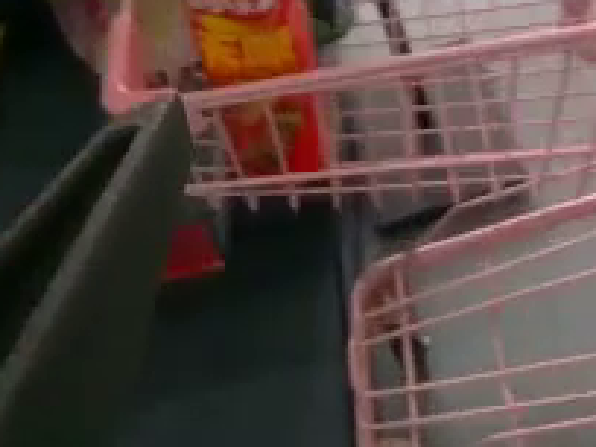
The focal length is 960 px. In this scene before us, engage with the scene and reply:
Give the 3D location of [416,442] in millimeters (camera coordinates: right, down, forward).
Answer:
(128, 231, 1023)

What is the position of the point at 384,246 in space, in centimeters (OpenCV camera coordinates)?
(11.9, 3.2, 129.8)

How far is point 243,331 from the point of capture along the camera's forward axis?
115.4 cm

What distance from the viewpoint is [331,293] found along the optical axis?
1142mm

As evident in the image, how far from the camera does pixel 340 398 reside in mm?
1074

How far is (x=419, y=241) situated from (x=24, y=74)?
577 mm

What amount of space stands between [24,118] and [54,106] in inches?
1.03

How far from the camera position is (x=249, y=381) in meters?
1.12

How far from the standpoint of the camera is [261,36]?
51.1 cm

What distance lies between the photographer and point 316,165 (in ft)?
1.98

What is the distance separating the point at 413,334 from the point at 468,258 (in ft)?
0.41

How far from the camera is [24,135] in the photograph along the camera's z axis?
867 mm

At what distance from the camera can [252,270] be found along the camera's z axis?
3.905ft

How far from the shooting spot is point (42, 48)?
92.4 centimetres

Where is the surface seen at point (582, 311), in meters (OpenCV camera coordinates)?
(0.349, 0.110, 1.147)
